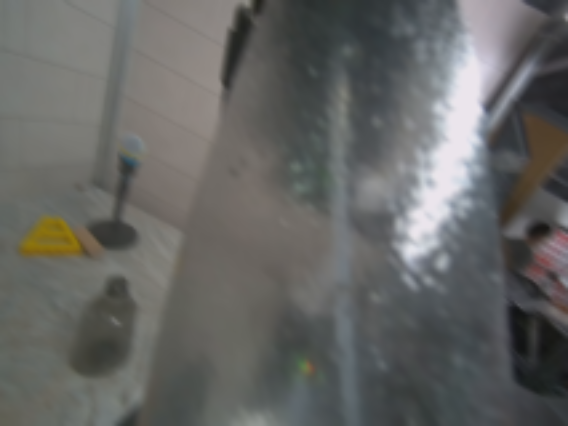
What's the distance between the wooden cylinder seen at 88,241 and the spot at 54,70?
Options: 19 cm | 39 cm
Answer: 39 cm
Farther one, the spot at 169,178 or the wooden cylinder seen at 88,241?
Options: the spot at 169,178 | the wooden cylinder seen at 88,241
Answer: the spot at 169,178
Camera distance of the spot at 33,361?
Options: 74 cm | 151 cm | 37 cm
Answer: 37 cm
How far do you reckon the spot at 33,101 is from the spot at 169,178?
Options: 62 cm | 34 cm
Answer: 34 cm
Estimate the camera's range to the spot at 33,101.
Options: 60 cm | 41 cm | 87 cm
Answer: 60 cm
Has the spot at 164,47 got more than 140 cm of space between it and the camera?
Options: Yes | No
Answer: No
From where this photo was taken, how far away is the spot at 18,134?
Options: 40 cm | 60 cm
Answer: 60 cm
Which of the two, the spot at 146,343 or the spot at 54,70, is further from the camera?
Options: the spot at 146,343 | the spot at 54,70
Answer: the spot at 54,70
